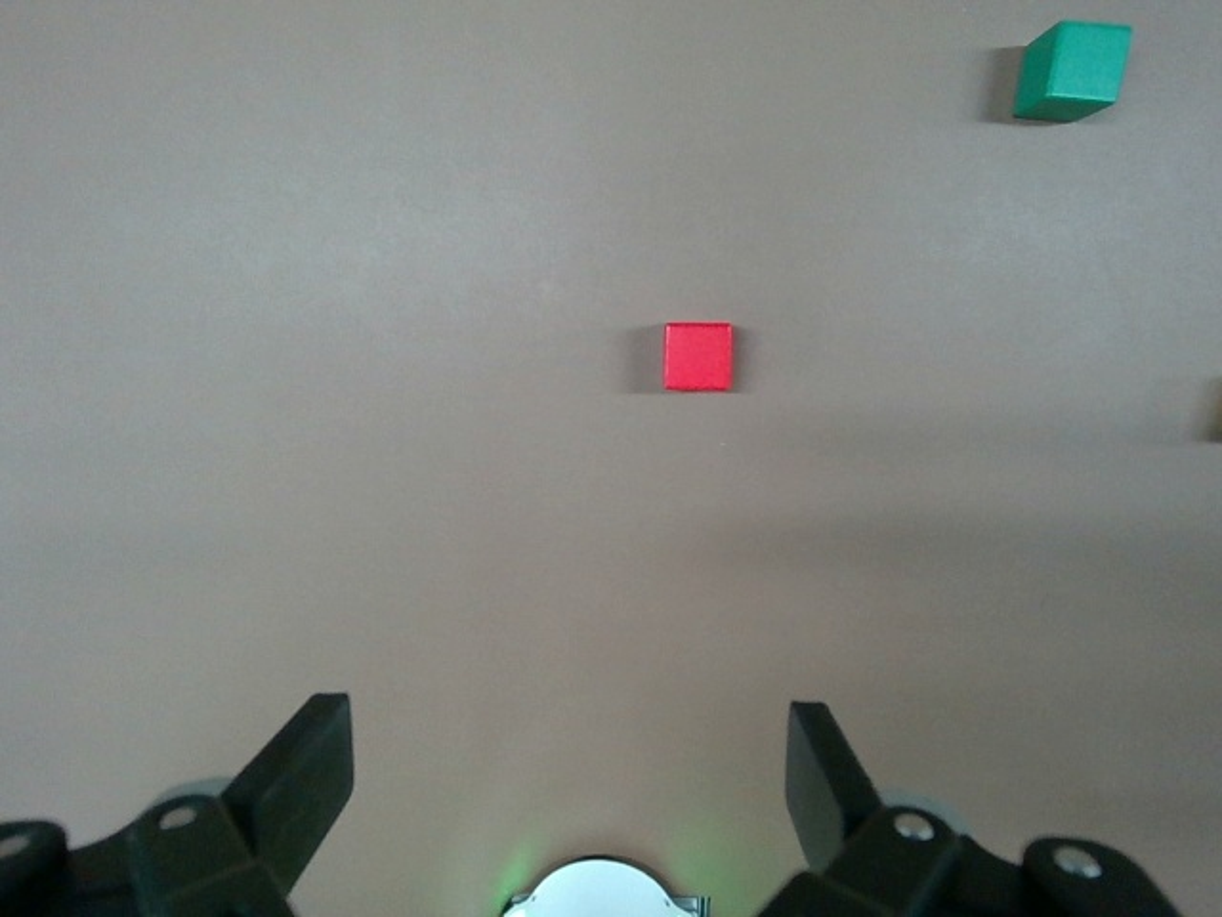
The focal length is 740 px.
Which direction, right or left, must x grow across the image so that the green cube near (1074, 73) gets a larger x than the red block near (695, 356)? Right.
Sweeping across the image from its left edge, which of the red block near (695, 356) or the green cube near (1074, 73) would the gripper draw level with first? The red block.
